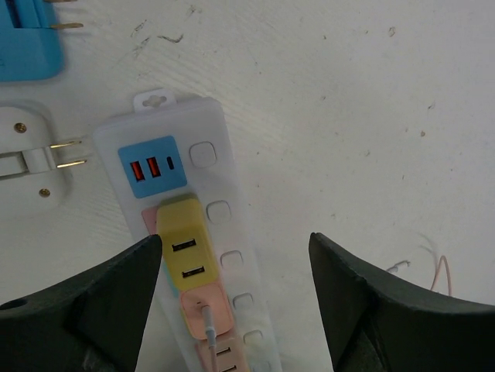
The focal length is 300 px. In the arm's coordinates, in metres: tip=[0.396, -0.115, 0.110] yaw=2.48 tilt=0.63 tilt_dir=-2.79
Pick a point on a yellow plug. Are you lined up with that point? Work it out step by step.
Yellow plug: at (186, 248)
Going straight down, the gripper lands at: (206, 197)
Error right in the image ~ -0.020 m
Error up in the image ~ -0.015 m
Image right, in the arm's axes = (cos(yaw), sin(yaw)) = (cos(2.48), sin(2.48)) = (-0.789, 0.614)
Image up, in the arm's axes = (-sin(yaw), cos(yaw)) = (-0.614, -0.789)
Move = error right * image right + error up * image up = -0.020 * (-0.789, 0.614) + (-0.015) * (-0.614, -0.789) = (0.025, 0.000) m
New position = tip + move = (0.396, -0.115) + (0.025, 0.000) = (0.421, -0.115) m
Distance to move = sqrt(0.025**2 + 0.000**2) = 0.025 m
Lined up (within 0.02 m)? 0.025 >= 0.02, so no
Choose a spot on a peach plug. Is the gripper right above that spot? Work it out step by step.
Peach plug: at (221, 308)
Going straight down, the gripper lands at: (206, 197)
Error right in the image ~ 0.000 m
Error up in the image ~ -0.066 m
Image right, in the arm's axes = (cos(yaw), sin(yaw)) = (cos(2.48), sin(2.48)) = (-0.789, 0.614)
Image up, in the arm's axes = (-sin(yaw), cos(yaw)) = (-0.614, -0.789)
Move = error right * image right + error up * image up = 0.000 * (-0.789, 0.614) + (-0.066) * (-0.614, -0.789) = (0.041, 0.052) m
New position = tip + move = (0.396, -0.115) + (0.041, 0.052) = (0.437, -0.063) m
Distance to move = sqrt(0.041**2 + 0.052**2) = 0.066 m
Lined up (within 0.02 m)? 0.066 >= 0.02, so no
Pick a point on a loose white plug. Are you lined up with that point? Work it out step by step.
Loose white plug: at (31, 166)
Going straight down, the gripper lands at: (206, 197)
Error right in the image ~ -0.100 m
Error up in the image ~ 0.026 m
Image right, in the arm's axes = (cos(yaw), sin(yaw)) = (cos(2.48), sin(2.48)) = (-0.789, 0.614)
Image up, in the arm's axes = (-sin(yaw), cos(yaw)) = (-0.614, -0.789)
Move = error right * image right + error up * image up = -0.100 * (-0.789, 0.614) + 0.026 * (-0.614, -0.789) = (0.063, -0.082) m
New position = tip + move = (0.396, -0.115) + (0.063, -0.082) = (0.459, -0.197) m
Distance to move = sqrt(0.063**2 + (-0.082)**2) = 0.103 m
Lined up (within 0.02 m)? 0.103 >= 0.02, so no
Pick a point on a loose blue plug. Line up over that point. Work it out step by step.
Loose blue plug: at (23, 39)
Going straight down, the gripper lands at: (206, 197)
Error right in the image ~ -0.090 m
Error up in the image ~ 0.094 m
Image right, in the arm's axes = (cos(yaw), sin(yaw)) = (cos(2.48), sin(2.48)) = (-0.789, 0.614)
Image up, in the arm's axes = (-sin(yaw), cos(yaw)) = (-0.614, -0.789)
Move = error right * image right + error up * image up = -0.090 * (-0.789, 0.614) + 0.094 * (-0.614, -0.789) = (0.013, -0.129) m
New position = tip + move = (0.396, -0.115) + (0.013, -0.129) = (0.409, -0.244) m
Distance to move = sqrt(0.013**2 + (-0.129)**2) = 0.130 m
Lined up already (within 0.02 m)? 0.130 >= 0.02, so no
